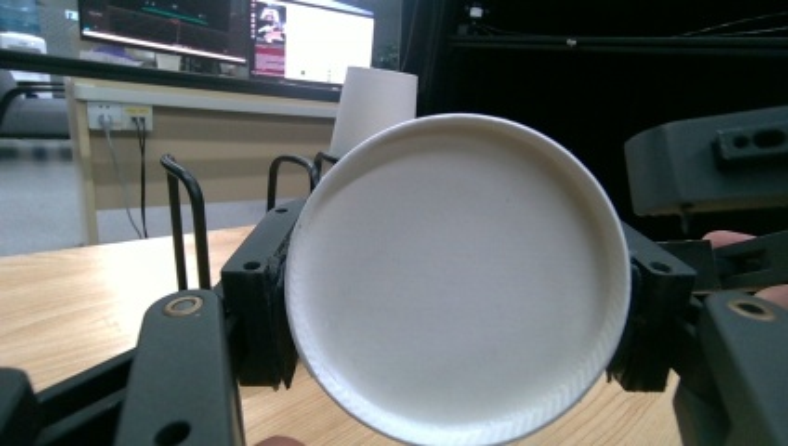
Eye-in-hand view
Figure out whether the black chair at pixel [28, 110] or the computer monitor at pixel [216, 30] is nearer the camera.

the computer monitor

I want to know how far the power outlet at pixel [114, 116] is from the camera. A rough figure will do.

124 cm

